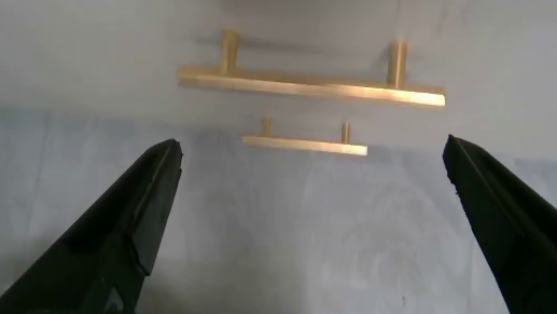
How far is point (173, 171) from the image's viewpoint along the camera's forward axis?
12.1 cm

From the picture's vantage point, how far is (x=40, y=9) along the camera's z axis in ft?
0.722

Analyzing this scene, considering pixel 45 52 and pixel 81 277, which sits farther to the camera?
pixel 45 52

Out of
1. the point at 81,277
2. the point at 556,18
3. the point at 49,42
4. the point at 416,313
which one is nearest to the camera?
the point at 81,277

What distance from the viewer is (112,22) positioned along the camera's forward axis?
230mm

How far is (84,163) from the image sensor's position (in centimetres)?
65.4

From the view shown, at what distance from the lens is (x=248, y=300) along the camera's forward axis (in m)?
0.616

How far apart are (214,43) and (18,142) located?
0.608m

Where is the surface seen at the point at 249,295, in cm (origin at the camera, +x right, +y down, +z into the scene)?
(-5.0, 24.1, 61.6)

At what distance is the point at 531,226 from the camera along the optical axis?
3.29 inches

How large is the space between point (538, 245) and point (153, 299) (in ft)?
2.151

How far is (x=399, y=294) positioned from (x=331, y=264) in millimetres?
126

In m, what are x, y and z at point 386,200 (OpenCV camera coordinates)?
(0.190, 0.076, 0.613)

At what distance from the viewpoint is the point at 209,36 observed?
9.45 inches

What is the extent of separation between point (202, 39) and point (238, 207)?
1.376 ft

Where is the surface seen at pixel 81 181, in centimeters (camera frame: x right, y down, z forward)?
(-35.9, 4.5, 65.1)

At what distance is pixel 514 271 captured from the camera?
87 millimetres

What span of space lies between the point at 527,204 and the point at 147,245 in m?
0.102

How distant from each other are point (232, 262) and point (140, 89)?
0.361 meters

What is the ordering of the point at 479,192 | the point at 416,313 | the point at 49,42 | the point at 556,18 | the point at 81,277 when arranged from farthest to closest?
the point at 416,313
the point at 49,42
the point at 556,18
the point at 479,192
the point at 81,277

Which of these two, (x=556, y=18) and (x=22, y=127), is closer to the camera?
(x=556, y=18)

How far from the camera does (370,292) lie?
603 mm

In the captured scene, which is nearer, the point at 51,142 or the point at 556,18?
the point at 556,18
